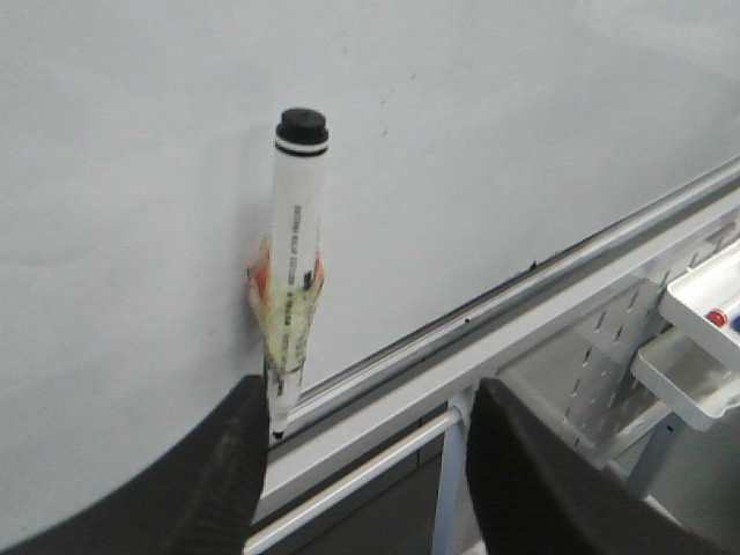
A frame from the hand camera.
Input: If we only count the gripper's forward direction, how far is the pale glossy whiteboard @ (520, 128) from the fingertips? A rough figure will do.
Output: Roughly 15 centimetres
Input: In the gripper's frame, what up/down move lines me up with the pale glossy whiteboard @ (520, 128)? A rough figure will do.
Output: Up 4 centimetres
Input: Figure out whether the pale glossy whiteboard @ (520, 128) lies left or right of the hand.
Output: Right
